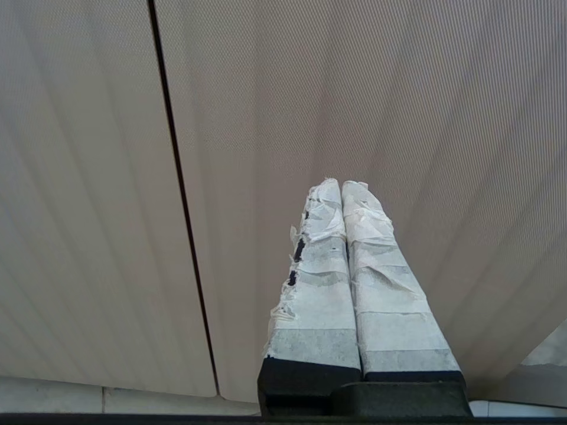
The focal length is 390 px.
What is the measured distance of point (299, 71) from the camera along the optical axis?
0.809 feet

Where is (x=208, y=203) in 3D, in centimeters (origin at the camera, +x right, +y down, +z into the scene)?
(-6.4, -0.7, 33.6)

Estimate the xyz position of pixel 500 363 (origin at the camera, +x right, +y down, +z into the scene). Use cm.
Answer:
(29.0, 20.2, 48.3)

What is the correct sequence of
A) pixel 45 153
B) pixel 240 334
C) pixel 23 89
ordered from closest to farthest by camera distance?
pixel 23 89
pixel 45 153
pixel 240 334

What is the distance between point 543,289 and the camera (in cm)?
37.0

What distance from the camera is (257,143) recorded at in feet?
0.944

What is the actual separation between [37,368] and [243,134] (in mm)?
593

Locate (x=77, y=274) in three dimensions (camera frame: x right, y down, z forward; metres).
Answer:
(-0.224, 0.068, 0.428)

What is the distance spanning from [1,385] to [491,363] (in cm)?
81.2

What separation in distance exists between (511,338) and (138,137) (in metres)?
0.462

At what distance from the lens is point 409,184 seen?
29.9cm

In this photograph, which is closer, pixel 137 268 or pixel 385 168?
pixel 385 168

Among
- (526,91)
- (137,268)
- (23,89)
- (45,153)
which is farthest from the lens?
(137,268)

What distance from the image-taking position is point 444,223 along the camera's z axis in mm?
324

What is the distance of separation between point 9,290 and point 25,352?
183 mm

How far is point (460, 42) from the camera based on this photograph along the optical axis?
22.3 centimetres

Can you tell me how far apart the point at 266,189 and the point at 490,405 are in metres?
0.524

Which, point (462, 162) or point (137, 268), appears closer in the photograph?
point (462, 162)

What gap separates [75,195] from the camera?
1.127 feet

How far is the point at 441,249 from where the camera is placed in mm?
346

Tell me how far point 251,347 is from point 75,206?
0.288m

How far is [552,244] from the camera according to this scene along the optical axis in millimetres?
327

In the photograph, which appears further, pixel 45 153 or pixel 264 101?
pixel 45 153
